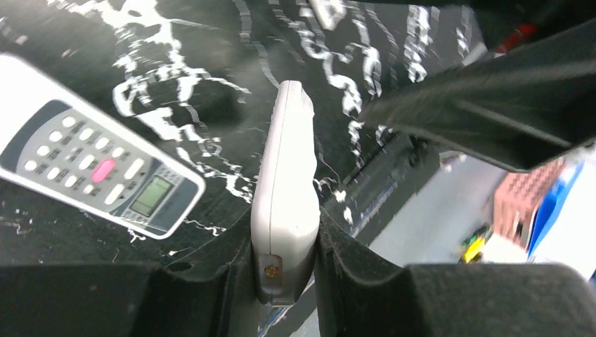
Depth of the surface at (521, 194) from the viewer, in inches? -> It's 25.2in away.
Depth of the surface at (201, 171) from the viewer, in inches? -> It's 9.2in away.
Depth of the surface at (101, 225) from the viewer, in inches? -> It's 8.0in away.
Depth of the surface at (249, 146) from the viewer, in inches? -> It's 10.0in away.
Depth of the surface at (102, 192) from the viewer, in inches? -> It's 7.1in away.
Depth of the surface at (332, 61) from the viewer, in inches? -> It's 10.8in away.
